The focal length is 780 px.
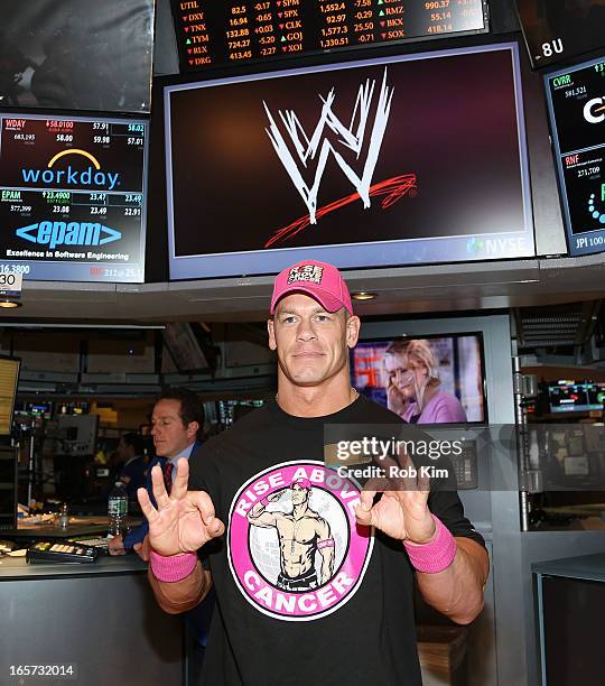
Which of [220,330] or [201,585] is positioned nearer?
[201,585]

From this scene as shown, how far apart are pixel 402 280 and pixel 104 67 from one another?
1.81 meters

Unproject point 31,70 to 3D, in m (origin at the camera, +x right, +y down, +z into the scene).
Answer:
(-1.31, -1.32, 3.77)

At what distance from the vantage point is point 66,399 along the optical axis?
10.4 m

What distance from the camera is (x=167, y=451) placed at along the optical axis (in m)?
4.27

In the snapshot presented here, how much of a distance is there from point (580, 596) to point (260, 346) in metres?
5.22

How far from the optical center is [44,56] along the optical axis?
382 centimetres

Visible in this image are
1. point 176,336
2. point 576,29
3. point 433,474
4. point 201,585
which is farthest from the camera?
point 176,336

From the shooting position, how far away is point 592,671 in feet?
10.6

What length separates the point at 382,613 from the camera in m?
1.74

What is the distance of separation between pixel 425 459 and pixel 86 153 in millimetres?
2778

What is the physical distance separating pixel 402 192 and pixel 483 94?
1.74 ft

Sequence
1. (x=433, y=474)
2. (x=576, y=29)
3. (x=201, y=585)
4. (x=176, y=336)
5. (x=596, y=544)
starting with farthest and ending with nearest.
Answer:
(x=176, y=336) > (x=596, y=544) > (x=576, y=29) > (x=201, y=585) > (x=433, y=474)

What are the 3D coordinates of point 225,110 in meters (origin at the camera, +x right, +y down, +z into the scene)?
(-0.36, -1.08, 3.62)

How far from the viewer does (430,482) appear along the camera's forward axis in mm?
1508

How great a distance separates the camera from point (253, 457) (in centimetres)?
193

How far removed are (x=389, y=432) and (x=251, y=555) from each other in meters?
0.52

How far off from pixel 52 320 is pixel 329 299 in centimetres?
300

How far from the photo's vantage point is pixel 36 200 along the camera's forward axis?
3633 mm

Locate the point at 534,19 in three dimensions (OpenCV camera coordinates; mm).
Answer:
(975, -1355, 3258)

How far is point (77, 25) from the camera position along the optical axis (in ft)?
12.6

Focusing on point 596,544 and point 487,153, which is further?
point 596,544

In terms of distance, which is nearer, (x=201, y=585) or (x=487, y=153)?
(x=201, y=585)
